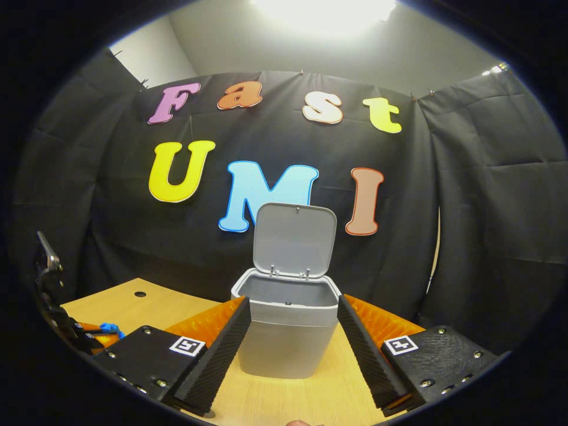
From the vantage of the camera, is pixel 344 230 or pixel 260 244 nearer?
pixel 260 244

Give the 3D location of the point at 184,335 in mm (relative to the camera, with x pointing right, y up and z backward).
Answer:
(-59, -78, -74)

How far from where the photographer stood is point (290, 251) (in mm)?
445

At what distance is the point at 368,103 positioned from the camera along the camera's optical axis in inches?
27.86

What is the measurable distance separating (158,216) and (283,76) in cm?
96.2

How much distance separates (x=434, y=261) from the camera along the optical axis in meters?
0.609

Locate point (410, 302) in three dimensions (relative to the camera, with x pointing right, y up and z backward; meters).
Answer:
(0.582, -0.466, -0.633)

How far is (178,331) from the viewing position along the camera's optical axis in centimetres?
7.7

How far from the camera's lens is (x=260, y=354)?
261 mm

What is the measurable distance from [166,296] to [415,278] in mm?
1082

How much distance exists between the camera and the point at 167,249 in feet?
2.188

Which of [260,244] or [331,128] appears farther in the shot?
[331,128]

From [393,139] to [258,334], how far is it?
3.055 feet

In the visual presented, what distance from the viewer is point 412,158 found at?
2.217ft

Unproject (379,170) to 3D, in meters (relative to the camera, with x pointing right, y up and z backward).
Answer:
(0.390, 0.201, -0.686)

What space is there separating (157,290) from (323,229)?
30.19 inches

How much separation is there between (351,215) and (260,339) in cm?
57.3

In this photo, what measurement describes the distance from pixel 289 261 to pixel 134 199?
0.752m

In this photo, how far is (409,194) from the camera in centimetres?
67.7

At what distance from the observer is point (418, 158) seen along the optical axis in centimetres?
66.5

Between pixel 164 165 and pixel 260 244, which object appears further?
pixel 164 165
